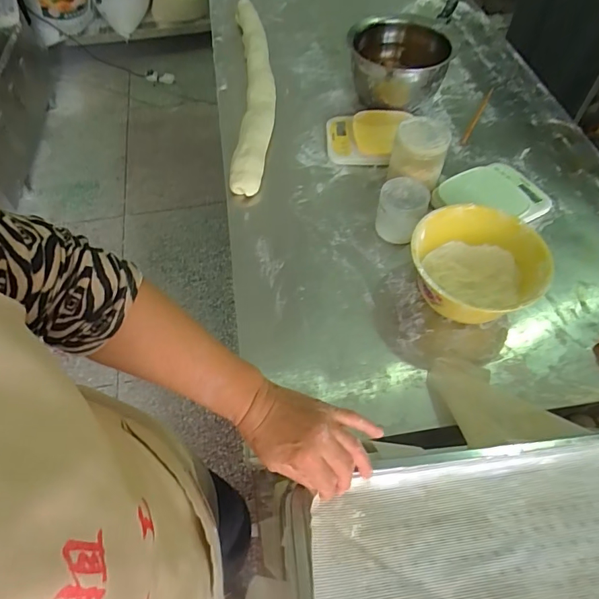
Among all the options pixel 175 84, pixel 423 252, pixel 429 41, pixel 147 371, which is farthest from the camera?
pixel 175 84

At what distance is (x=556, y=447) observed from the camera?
0.517 m

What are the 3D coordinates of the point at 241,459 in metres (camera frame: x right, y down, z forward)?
(-0.175, 0.481, 1.336)

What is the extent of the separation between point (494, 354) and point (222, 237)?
1343mm

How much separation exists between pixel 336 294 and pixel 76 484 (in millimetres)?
572

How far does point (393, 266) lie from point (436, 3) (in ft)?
3.340

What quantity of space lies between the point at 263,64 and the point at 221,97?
0.418ft

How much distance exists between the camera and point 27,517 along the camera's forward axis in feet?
0.522

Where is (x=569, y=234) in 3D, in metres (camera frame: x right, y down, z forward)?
(0.503, -0.121, 0.816)

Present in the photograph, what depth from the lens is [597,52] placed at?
1408 mm

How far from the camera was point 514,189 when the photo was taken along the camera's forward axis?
844 millimetres

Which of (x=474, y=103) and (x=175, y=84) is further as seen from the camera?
(x=175, y=84)

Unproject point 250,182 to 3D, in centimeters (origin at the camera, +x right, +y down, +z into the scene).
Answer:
(-9.5, -22.5, 85.3)

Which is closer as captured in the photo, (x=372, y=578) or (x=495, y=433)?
(x=372, y=578)

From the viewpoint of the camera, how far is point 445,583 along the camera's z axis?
44.8 cm

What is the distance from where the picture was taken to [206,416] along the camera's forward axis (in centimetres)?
140.0

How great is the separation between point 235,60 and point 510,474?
1.075 m

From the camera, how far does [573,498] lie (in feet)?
1.615

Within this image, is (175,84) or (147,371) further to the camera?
(175,84)

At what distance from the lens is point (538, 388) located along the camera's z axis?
0.641 m

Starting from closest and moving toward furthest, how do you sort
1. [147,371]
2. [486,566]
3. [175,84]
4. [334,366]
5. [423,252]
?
[147,371]
[486,566]
[334,366]
[423,252]
[175,84]

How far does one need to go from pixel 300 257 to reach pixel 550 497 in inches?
19.73

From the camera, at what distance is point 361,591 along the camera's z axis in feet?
1.445
